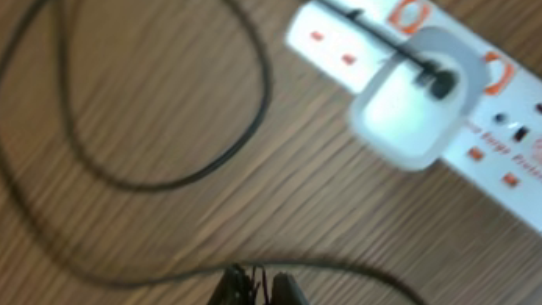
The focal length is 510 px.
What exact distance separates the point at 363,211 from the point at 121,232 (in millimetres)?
168

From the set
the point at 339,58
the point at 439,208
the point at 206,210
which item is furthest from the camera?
the point at 206,210

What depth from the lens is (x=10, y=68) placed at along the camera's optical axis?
1.200 feet

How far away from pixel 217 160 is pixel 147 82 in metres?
0.073

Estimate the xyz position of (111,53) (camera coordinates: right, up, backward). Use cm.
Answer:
(-11.1, 6.9, -34.7)

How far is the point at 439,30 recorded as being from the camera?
0.250m

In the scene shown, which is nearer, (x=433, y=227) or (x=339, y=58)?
(x=339, y=58)

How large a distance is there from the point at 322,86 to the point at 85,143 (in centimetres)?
17.3

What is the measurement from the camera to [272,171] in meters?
0.330

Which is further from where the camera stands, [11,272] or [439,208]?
[11,272]

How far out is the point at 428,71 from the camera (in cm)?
24.5

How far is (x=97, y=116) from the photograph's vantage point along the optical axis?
0.354 meters

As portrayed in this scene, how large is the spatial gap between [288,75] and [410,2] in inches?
3.43

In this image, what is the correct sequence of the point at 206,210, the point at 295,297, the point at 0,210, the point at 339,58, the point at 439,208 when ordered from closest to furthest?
the point at 295,297, the point at 339,58, the point at 439,208, the point at 206,210, the point at 0,210

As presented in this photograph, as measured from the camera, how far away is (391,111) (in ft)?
0.839

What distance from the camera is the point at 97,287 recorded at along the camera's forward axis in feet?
1.204

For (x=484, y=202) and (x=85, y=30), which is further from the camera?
(x=85, y=30)

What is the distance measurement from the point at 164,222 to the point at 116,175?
0.156ft

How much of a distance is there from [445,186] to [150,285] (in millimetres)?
208

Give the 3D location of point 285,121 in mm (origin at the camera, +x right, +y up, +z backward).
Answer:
(9, 20, -324)

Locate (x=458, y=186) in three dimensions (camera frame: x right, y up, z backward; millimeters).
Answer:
(112, -20, -305)

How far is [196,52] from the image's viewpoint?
0.333m

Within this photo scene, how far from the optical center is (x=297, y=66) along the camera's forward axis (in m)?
0.319
